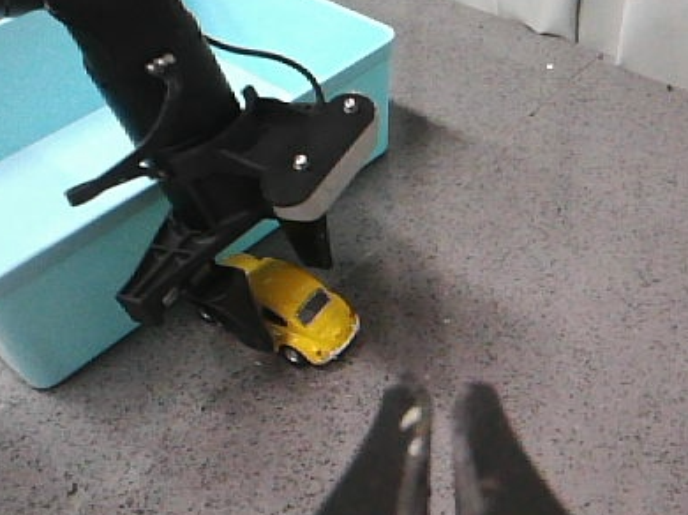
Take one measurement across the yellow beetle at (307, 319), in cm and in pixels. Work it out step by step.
Actual span ≈ 7.3 cm
Opposite edges: (269, 258), (332, 358)
Span in the image = sqrt((332 - 269)^2 + (358 - 258)^2) = 118 px
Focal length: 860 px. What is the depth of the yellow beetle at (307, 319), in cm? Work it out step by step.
Depth = focal length * actual span / span in the image = 860 * 7.3 / 118 = 53.2 cm
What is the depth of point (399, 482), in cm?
8.7
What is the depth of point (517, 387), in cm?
50.0
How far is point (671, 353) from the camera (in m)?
0.516
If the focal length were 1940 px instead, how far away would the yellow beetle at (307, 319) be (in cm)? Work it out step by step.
Depth = focal length * actual span / span in the image = 1940 * 7.3 / 118 = 120.0 cm
